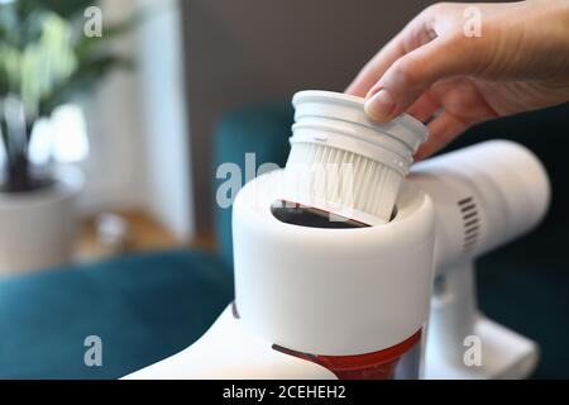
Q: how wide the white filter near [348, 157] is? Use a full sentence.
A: The true width of the white filter near [348, 157] is 64 mm.
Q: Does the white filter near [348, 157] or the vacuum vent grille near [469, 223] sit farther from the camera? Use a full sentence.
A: In terms of distance to the camera, between the white filter near [348, 157] and the vacuum vent grille near [469, 223] the larger belongs to the vacuum vent grille.
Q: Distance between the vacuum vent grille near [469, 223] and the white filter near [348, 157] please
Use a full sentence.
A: Between the vacuum vent grille near [469, 223] and the white filter near [348, 157], the distance is 154 mm.
